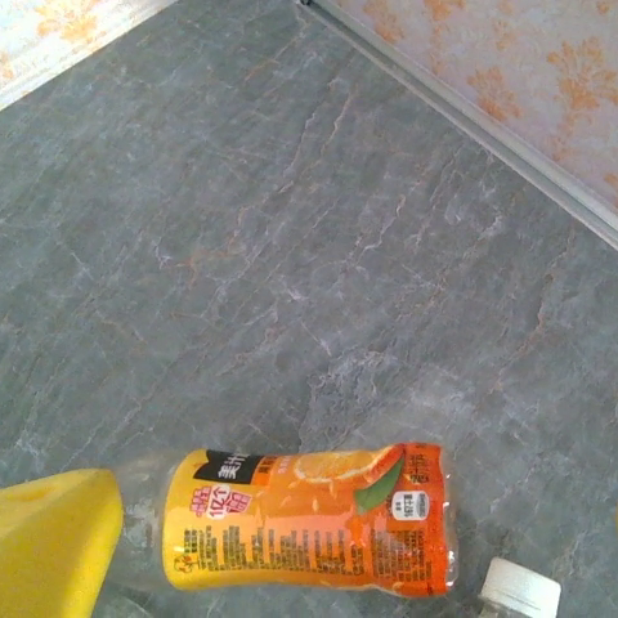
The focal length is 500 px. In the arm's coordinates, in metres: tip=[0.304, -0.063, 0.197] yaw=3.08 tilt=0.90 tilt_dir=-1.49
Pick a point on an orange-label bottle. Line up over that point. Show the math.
Orange-label bottle: at (353, 518)
Spot straight below the gripper: (422, 517)
Error right in the picture ≈ -0.028 m
Error up in the picture ≈ 0.000 m
Picture right, in the arm's axes = (cos(yaw), sin(yaw)) = (cos(3.08), sin(3.08)) = (-0.998, 0.062)
Picture up, in the arm's axes = (-sin(yaw), cos(yaw)) = (-0.062, -0.998)
Move = error right · picture right + error up · picture up = -0.028 · (-0.998, 0.062) + 0.000 · (-0.062, -0.998) = (0.028, -0.002) m
New position = tip + move = (0.304, -0.063) + (0.028, -0.002) = (0.332, -0.065) m
Length of the move = √(0.028² + (-0.002)²) = 0.028 m
Lined up to begin with (within 0.02 m)? 0.028 ≥ 0.02, so no
